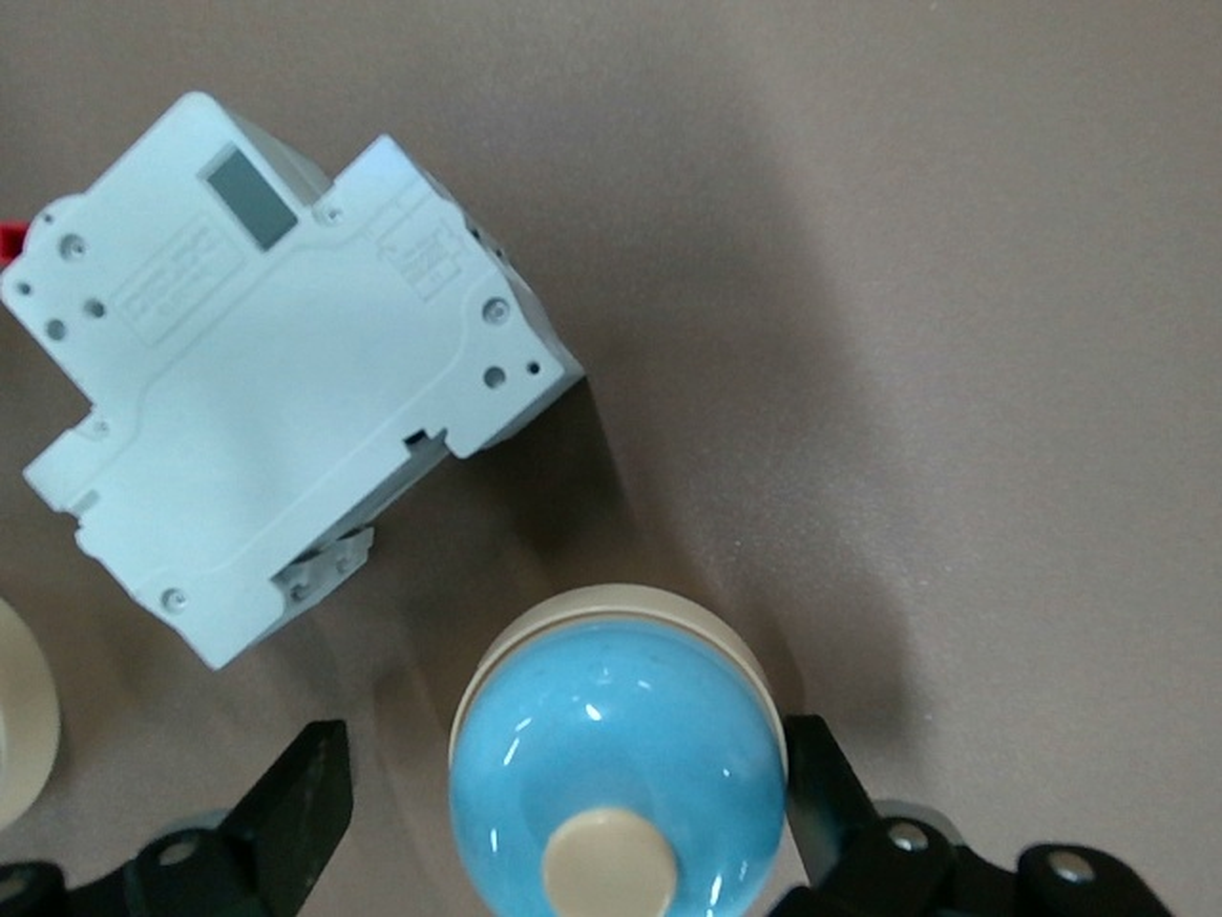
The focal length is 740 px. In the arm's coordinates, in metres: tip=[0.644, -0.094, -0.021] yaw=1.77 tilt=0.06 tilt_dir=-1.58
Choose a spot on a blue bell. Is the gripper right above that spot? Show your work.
Blue bell: at (615, 768)
Going straight down, the gripper lands at: (566, 730)
Gap right in the picture ≈ 0.013 m
Gap up in the picture ≈ 0.019 m, after correcting for the viewing angle (in raw pixels, the point is below the landing spot)
Picture right, in the arm's axes = (cos(yaw), sin(yaw)) = (cos(1.77), sin(1.77)) = (-0.198, 0.980)
Picture up, in the arm's axes = (-sin(yaw), cos(yaw)) = (-0.980, -0.198)
Move = gap right × picture right + gap up × picture up = 0.013 × (-0.198, 0.980) + 0.019 × (-0.980, -0.198) = (-0.021, 0.009) m
New position = tip + move = (0.644, -0.094) + (-0.021, 0.009) = (0.623, -0.085) m
Length of the move = √((-0.021)² + 0.009²) = 0.023 m
Lined up (within 0.02 m)? 0.023 ≥ 0.02, so no
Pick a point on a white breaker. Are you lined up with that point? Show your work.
White breaker: at (268, 365)
Going straight down, the gripper lands at: (566, 730)
Gap right in the picture ≈ -0.038 m
Gap up in the picture ≈ 0.080 m
Picture right, in the arm's axes = (cos(yaw), sin(yaw)) = (cos(1.77), sin(1.77)) = (-0.198, 0.980)
Picture up, in the arm's axes = (-sin(yaw), cos(yaw)) = (-0.980, -0.198)
Move = gap right × picture right + gap up × picture up = -0.038 × (-0.198, 0.980) + 0.080 × (-0.980, -0.198) = (-0.071, -0.053) m
New position = tip + move = (0.644, -0.094) + (-0.071, -0.053) = (0.573, -0.147) m
Length of the move = √((-0.071)² + (-0.053)²) = 0.089 m
Lined up (within 0.02 m)? 0.089 ≥ 0.02, so no
